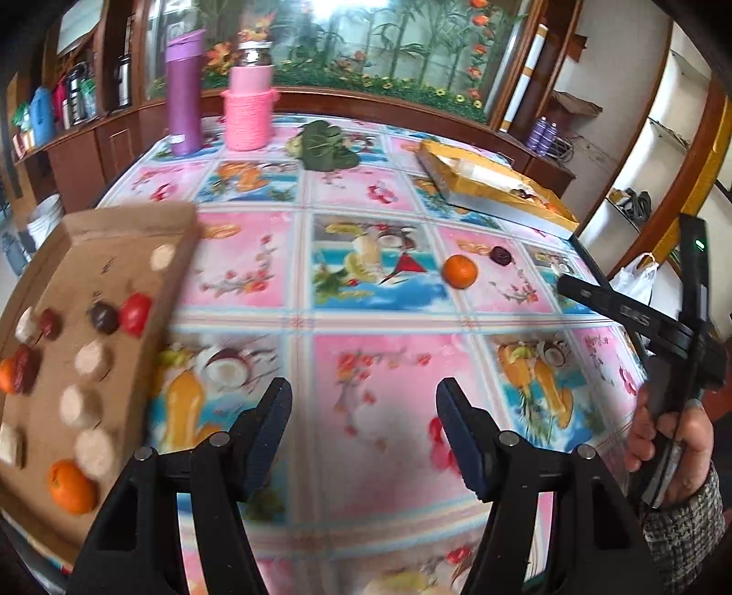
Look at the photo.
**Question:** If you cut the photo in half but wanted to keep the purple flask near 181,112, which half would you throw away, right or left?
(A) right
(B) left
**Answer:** A

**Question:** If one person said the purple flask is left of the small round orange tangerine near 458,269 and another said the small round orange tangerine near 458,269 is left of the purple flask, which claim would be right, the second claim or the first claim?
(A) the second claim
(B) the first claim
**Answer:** B

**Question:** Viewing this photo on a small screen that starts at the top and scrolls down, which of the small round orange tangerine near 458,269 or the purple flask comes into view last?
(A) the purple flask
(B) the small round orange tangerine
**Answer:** B

